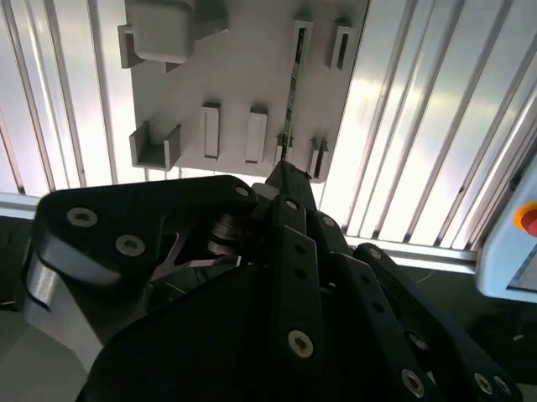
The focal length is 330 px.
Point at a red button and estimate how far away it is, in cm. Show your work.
Position in the image: (529, 222)
Opposite edges: (529, 211), (529, 233)
Span in the image = 233 - 211 = 22 px
True span ≈ 2.2 cm
Distance = focal length * true span / span in the image = 330 * 2.2 / 22 = 33.0 cm
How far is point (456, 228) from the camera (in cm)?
40.1
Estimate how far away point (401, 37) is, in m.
0.295
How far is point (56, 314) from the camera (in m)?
0.076
